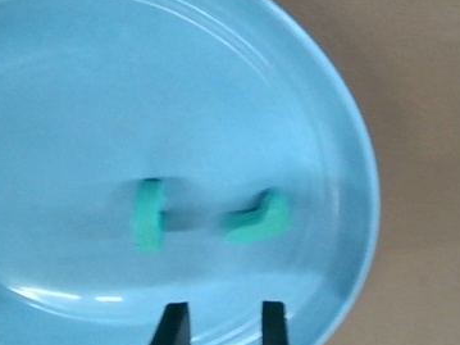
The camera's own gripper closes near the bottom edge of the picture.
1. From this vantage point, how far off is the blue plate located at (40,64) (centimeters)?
16 centimetres
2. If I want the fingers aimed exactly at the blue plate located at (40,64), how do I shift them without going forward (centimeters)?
6 centimetres to the left, then 9 centimetres up
